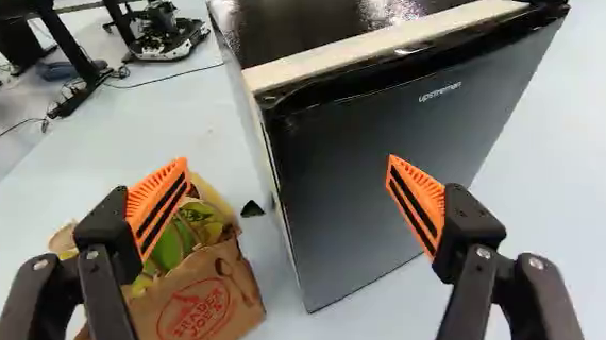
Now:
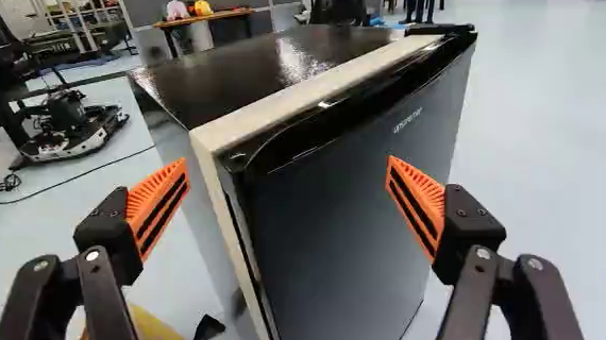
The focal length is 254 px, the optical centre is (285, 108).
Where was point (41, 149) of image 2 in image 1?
[144, 49]
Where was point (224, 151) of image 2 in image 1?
[260, 92]
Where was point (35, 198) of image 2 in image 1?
[140, 88]
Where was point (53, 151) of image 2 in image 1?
[153, 53]
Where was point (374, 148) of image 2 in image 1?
[394, 110]
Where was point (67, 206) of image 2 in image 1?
[161, 99]
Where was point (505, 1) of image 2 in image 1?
out of view
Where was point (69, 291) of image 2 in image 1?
on the gripper
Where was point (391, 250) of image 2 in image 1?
hidden
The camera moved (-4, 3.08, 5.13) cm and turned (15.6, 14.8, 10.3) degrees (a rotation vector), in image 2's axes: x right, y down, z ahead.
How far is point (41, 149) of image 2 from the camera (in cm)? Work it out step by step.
Same point in image 1: (144, 49)
Lens distortion: small
With the camera's turn undone = (144, 49) rotated by (-15.6, -14.8, -10.3) degrees = (40, 152)
Shift in y = 152 - 149 = 3 px, too small to triangulate
Depth by eye ≈ 164.9 cm
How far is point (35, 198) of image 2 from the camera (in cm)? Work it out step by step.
Same point in image 1: (140, 88)
Lens distortion: small
With the camera's turn undone = (140, 88) rotated by (-15.6, -14.8, -10.3) degrees = (33, 202)
Shift in y = 202 - 198 = 4 px, too small to triangulate
Depth by eye ≈ 136.5 cm
